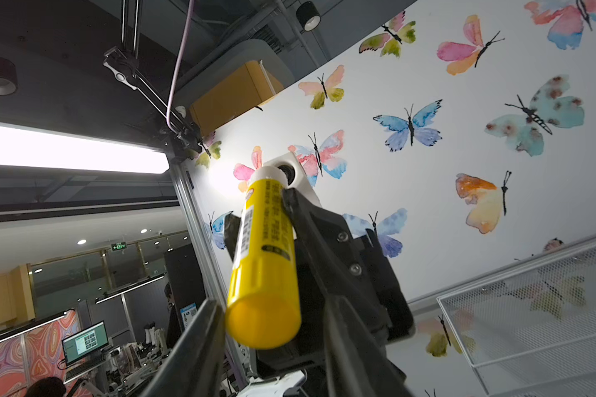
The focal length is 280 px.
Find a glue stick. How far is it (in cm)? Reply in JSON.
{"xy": [262, 317], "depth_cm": 9.2}
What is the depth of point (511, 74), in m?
0.549
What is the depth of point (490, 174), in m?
0.551
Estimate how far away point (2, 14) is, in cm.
191.2
